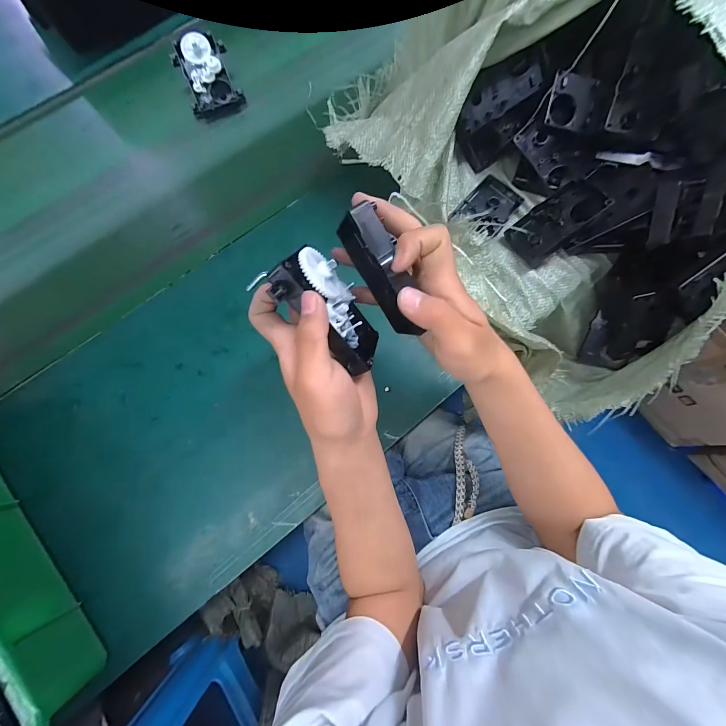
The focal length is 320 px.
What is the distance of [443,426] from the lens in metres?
0.51

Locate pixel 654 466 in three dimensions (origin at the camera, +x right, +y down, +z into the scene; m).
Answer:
(0.982, 0.348, 1.088)

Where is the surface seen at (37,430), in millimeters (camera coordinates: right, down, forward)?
(-375, 78, 372)

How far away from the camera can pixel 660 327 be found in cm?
41.9

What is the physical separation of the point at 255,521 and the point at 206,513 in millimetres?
60

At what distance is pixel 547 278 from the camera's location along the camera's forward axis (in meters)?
0.42

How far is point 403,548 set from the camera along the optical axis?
35.7cm

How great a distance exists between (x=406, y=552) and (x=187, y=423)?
0.965ft

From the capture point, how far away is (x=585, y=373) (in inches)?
19.72

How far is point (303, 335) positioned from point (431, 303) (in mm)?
89

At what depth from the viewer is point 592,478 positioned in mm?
330

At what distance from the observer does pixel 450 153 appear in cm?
40.5

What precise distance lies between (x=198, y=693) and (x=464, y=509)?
2.672 feet

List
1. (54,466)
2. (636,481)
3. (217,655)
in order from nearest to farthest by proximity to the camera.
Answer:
(54,466)
(217,655)
(636,481)

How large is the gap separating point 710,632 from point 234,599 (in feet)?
3.44

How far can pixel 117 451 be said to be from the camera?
0.36 m

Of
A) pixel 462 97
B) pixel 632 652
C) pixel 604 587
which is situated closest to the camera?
pixel 632 652

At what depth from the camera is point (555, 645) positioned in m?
0.21

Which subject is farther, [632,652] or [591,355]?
[591,355]

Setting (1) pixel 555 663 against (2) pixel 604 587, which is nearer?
(1) pixel 555 663

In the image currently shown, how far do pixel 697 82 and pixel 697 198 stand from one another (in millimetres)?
117

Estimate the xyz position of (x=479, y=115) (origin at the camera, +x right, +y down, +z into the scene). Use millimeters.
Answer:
(142, -300, 391)

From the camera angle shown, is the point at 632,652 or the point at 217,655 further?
the point at 217,655
